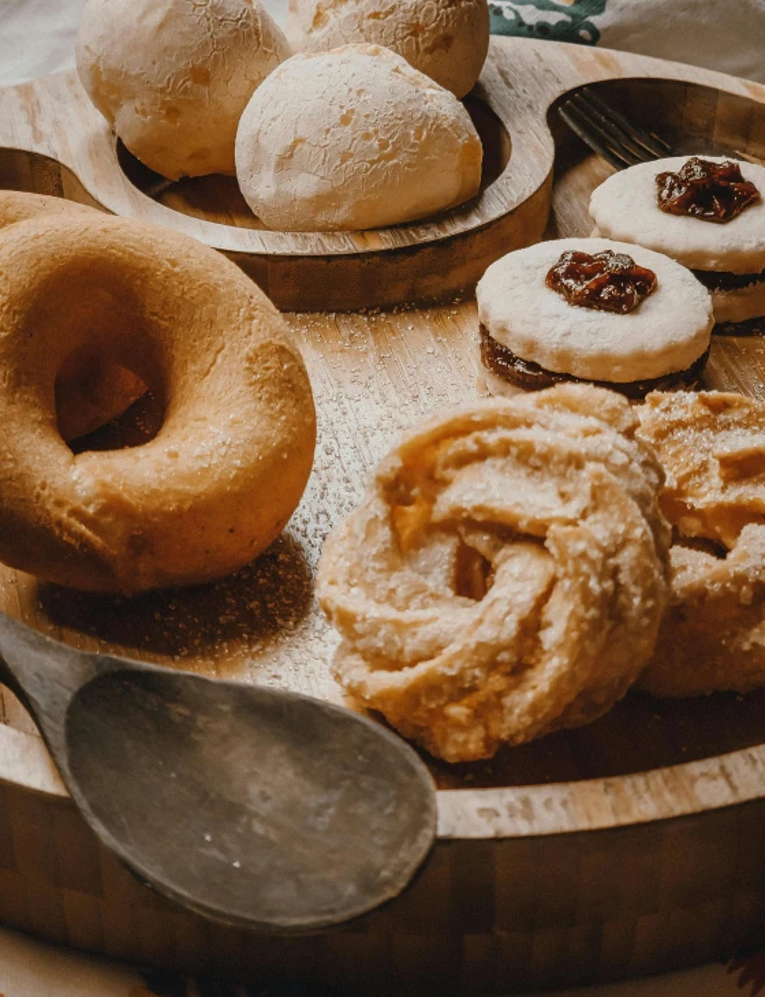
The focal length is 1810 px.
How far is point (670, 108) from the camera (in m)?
0.544
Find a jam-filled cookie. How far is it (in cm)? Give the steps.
Location: (590, 318)
Edges: (478, 313), (711, 324)
Size in the image = √((711 - 478)² + (324 - 313)²) = 233 px
True size ≈ 5.4 cm
Depth = focal length · true size / size in the image = 1810 · 5.4 / 233 = 41.9 cm
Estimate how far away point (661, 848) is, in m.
0.310
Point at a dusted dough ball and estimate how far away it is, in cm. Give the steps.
Location: (354, 144)
Edges: (237, 144), (480, 144)
Size in the image = 480 - 237 = 243 px
True size ≈ 6.2 cm
Depth = focal length · true size / size in the image = 1810 · 6.2 / 243 = 46.2 cm
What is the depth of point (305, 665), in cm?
36.2
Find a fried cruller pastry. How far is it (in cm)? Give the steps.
Location: (502, 571)
Edges: (392, 724), (624, 402)
Size in the image = √((624 - 392)² + (724 - 402)²) = 397 px
True size ≈ 7.2 cm
Depth = focal length · true size / size in the image = 1810 · 7.2 / 397 = 32.8 cm
